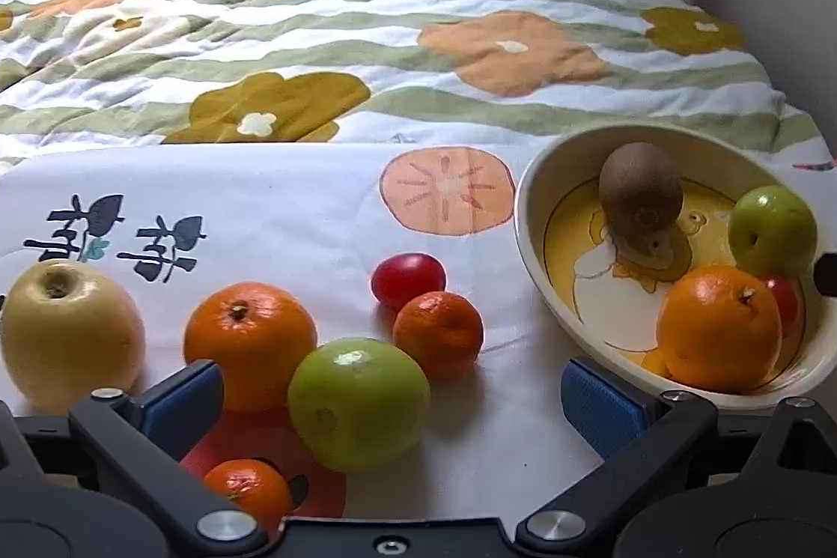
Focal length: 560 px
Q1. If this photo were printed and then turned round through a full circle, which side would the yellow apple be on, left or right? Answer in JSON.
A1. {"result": "left"}

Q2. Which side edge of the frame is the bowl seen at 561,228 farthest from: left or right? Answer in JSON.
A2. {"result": "left"}

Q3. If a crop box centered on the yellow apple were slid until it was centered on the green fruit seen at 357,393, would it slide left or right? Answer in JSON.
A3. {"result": "right"}

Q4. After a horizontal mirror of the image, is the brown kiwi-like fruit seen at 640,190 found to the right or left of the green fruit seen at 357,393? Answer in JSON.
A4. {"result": "left"}

